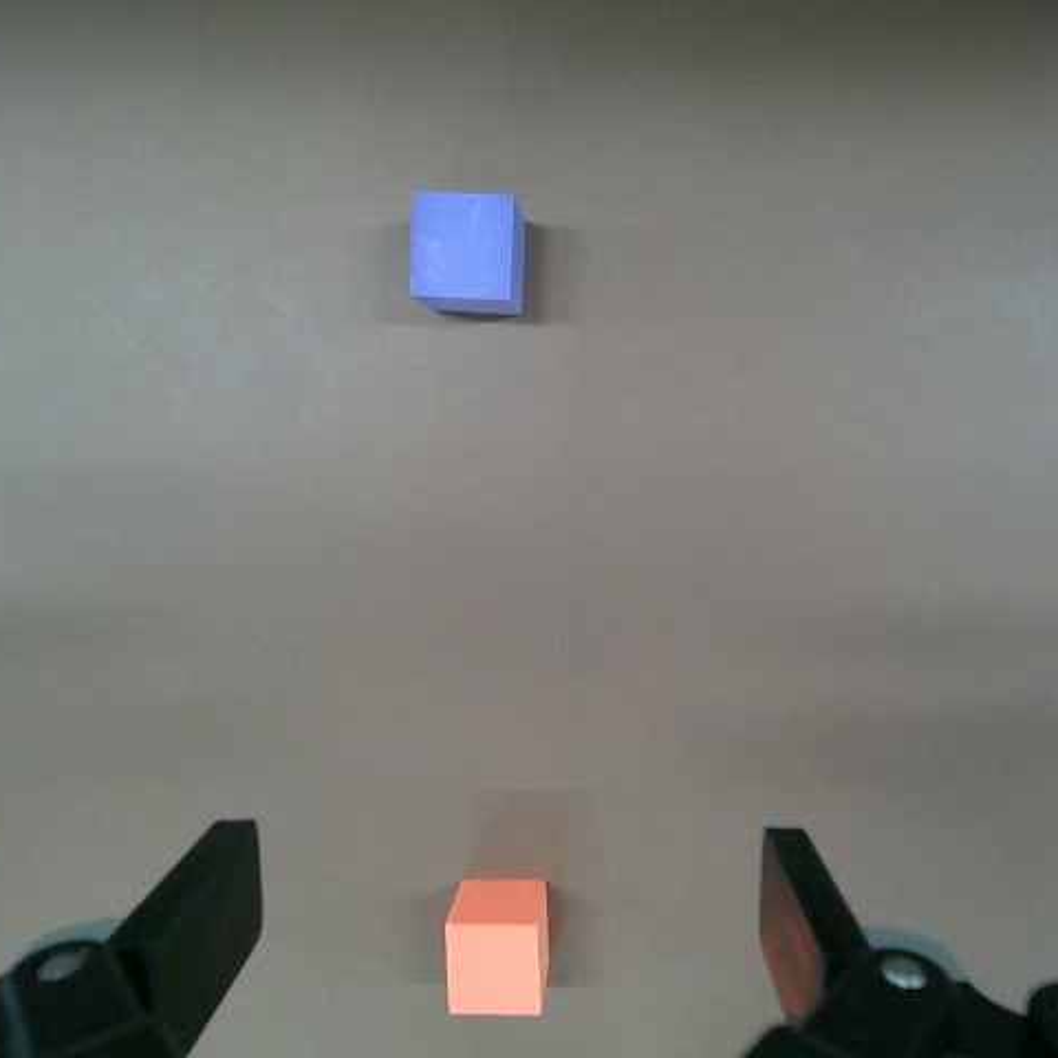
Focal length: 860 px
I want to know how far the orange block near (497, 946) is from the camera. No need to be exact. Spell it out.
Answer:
five hundred forty-seven millimetres
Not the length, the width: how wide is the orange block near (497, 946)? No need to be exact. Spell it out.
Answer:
sixty-seven millimetres
